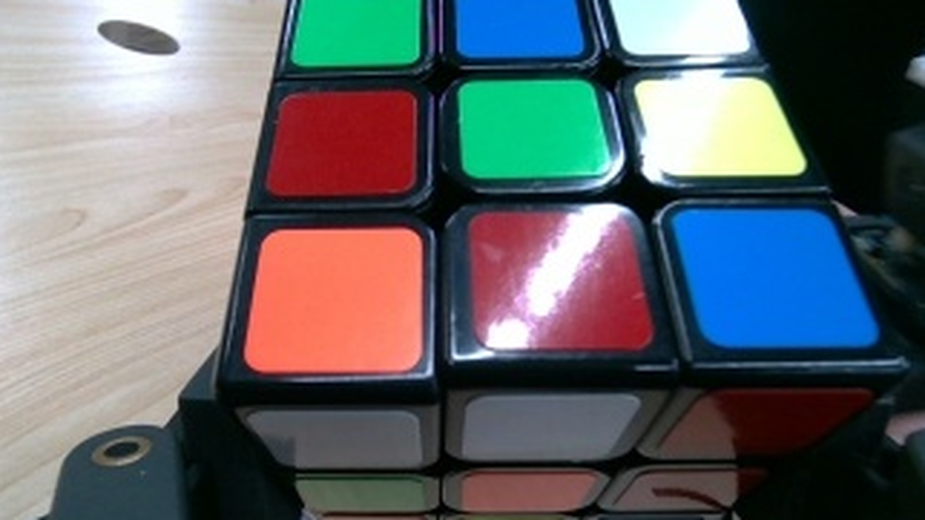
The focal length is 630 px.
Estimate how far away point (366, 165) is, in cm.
7.5
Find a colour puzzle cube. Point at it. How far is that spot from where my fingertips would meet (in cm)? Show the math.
Where the fingertips would meet: at (491, 332), depth ≈ 11.2 cm
Colour puzzle cube: at (552, 328), depth ≈ 6.3 cm
Forward = object depth − fingertip depth = 6.3 − 11.2 = -4.9 cm
Right of the fingertips ≈ 0.2 cm
Down from the fingertips ≈ -0.1 cm
Distance = √(forward² + right² + down²) = √((-4.9)² + 0.2² + (-0.1)²) = 4.9 cm
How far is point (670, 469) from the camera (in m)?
0.08
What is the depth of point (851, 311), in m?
0.06
